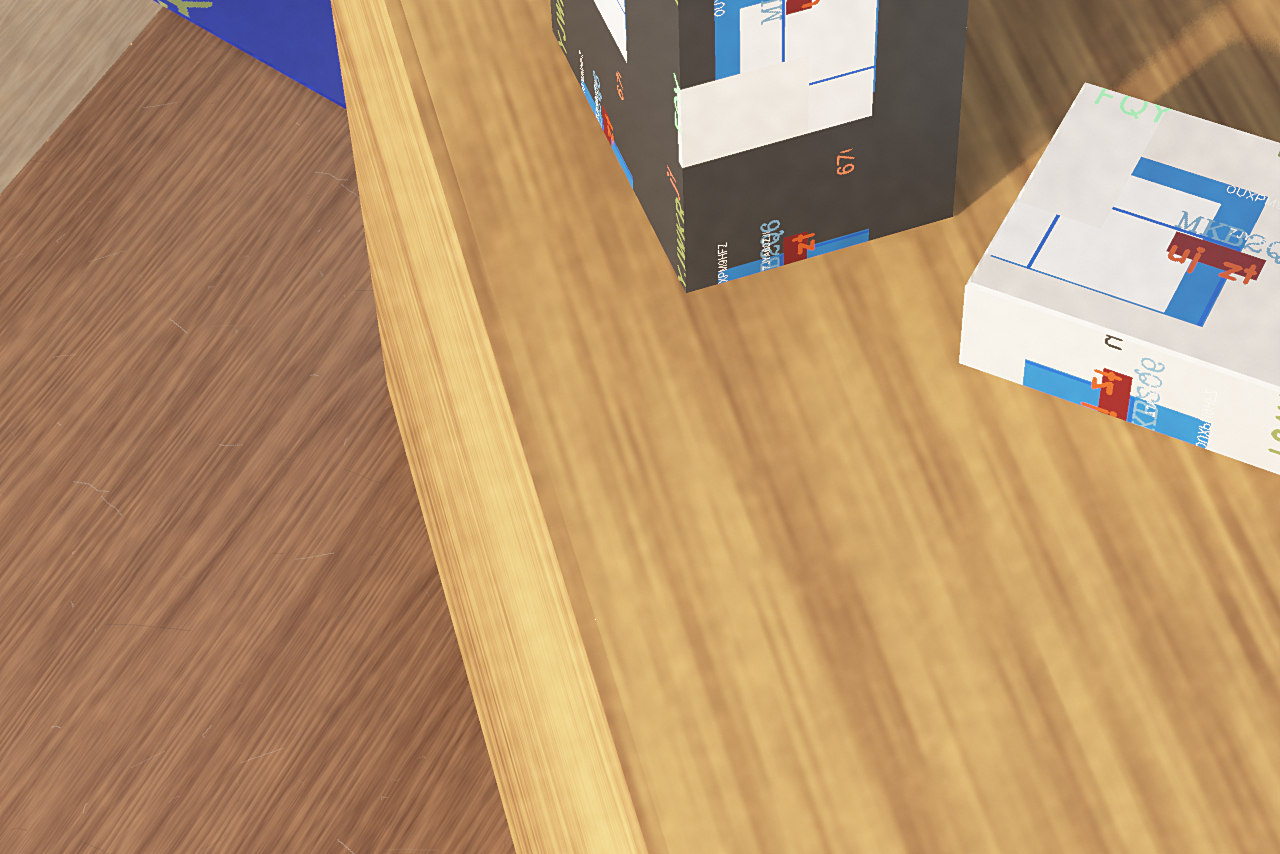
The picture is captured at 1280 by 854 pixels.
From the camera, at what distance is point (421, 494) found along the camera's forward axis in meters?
1.012

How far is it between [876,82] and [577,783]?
0.178 meters

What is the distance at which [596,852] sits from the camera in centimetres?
67.7

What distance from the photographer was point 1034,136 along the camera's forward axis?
70.0cm

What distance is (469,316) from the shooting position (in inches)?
27.47

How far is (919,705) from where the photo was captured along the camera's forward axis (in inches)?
23.43

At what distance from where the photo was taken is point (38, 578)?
3.331 ft

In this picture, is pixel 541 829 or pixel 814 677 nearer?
pixel 814 677

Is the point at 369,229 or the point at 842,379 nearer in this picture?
the point at 842,379

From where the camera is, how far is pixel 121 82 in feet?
3.861

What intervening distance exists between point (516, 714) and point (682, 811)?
240mm

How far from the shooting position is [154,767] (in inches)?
37.92

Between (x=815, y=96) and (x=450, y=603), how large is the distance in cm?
38.8

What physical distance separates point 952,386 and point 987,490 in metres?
0.030

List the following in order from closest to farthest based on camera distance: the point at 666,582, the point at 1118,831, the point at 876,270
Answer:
the point at 1118,831 < the point at 666,582 < the point at 876,270

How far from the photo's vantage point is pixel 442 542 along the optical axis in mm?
961

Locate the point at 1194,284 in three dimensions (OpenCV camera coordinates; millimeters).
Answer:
(120, -31, 631)

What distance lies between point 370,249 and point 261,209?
0.144 m

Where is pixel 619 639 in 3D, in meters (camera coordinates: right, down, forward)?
(-0.004, 0.044, 0.608)

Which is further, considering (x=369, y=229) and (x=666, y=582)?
(x=369, y=229)

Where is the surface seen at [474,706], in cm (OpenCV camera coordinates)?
(-5.5, 9.3, 97.5)

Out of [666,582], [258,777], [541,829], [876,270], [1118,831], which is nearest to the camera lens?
[1118,831]

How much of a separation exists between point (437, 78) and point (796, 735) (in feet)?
0.697
